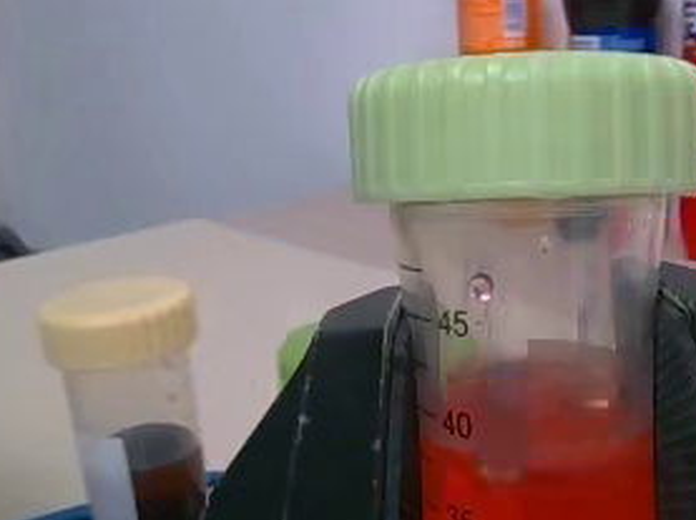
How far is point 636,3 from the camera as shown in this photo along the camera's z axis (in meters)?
0.633

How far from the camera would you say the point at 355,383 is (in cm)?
8.0

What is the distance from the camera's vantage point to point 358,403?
77 mm

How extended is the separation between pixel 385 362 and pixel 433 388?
0.037 ft

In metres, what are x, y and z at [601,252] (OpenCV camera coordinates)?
(0.022, -0.001, 0.085)

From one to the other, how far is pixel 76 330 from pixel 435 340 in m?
0.130

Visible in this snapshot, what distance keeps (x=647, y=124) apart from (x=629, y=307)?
17 mm

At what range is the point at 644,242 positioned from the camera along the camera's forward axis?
0.287ft

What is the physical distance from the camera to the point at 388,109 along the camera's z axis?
8.4 cm

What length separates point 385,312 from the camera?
0.304 feet

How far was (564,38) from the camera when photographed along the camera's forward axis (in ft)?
2.379

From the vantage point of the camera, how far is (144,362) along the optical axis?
8.18 inches

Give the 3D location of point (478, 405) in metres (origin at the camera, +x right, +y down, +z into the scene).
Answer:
(0.012, 0.013, 0.090)

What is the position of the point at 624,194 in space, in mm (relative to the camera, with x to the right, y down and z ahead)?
(23, -5, 81)

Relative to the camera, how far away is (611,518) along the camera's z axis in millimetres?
91
